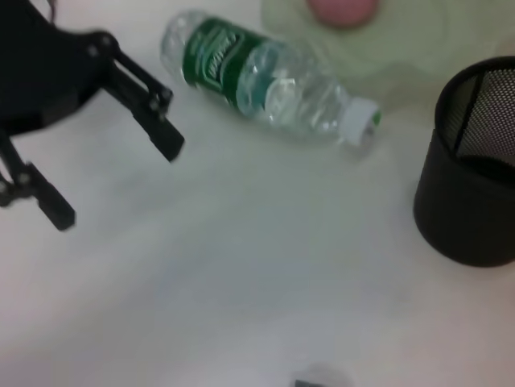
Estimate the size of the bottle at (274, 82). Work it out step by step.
True span ≈ 18.2 cm
Endpoints: (162, 43), (379, 120)
Apparent span = √((379 - 162)² + (120 - 43)²) = 230 px
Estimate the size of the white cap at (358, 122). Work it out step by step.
True span ≈ 3.2 cm
Endpoints: (349, 142), (370, 100)
Apparent span = √((370 - 349)² + (142 - 100)²) = 47 px
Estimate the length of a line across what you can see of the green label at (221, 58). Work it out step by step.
True span ≈ 5.1 cm
Endpoints: (209, 88), (235, 26)
Apparent span = √((235 - 209)² + (88 - 26)²) = 67 px
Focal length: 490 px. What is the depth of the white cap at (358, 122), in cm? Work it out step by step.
Depth = focal length × true span / apparent span = 490 × 3.2 / 47 = 33.4 cm
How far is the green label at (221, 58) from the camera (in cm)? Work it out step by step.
Depth = focal length × true span / apparent span = 490 × 5.1 / 67 = 37.3 cm
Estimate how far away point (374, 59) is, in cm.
40.4
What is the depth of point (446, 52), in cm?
39.5
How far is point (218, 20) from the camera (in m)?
0.379
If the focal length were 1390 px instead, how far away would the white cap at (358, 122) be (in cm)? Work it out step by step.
Depth = focal length × true span / apparent span = 1390 × 3.2 / 47 = 94.6 cm
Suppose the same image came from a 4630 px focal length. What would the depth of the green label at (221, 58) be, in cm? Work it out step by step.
Depth = focal length × true span / apparent span = 4630 × 5.1 / 67 = 352.4 cm
